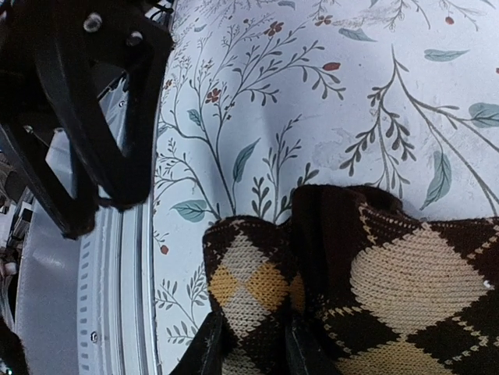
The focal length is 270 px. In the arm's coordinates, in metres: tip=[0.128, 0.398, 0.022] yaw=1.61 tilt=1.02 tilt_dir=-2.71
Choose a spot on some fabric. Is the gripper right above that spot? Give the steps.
Fabric: pixel (401, 289)
Going straight down, the gripper lands at: (254, 321)
Error right in the picture ≈ 0.055 m
Error up in the picture ≈ 0.006 m
Picture right, in the arm's axes = (cos(yaw), sin(yaw)) = (cos(1.61), sin(1.61)) = (-0.039, 0.999)
Picture up, in the arm's axes = (-sin(yaw), cos(yaw)) = (-0.999, -0.039)
Move = error right * picture right + error up * picture up = 0.055 * (-0.039, 0.999) + 0.006 * (-0.999, -0.039) = (-0.008, 0.055) m
New position = tip + move = (0.128, 0.398) + (-0.008, 0.055) = (0.120, 0.453) m
Distance to move = sqrt((-0.008)^2 + 0.055^2) = 0.056 m
Lined up (within 0.02 m)? 0.056 >= 0.02, so no
